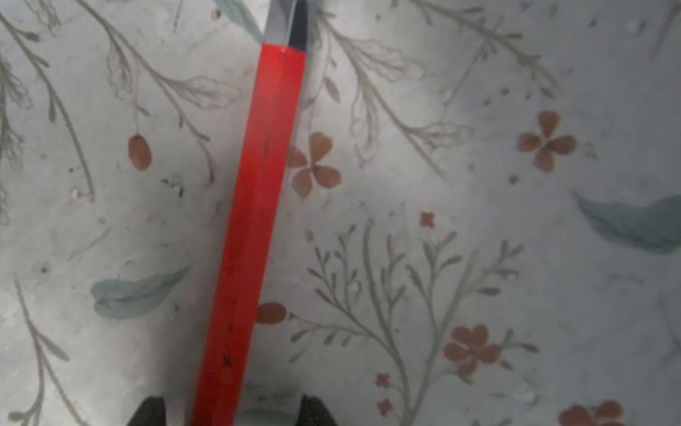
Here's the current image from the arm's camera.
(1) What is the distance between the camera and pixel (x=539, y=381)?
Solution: Approx. 4.6 inches.
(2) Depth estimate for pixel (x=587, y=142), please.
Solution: Approx. 4.4 inches.
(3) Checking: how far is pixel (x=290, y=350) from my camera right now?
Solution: Approx. 4.0 inches.
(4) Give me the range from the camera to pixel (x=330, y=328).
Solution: Approx. 4.1 inches.
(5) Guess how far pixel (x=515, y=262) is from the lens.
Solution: Approx. 4.4 inches.
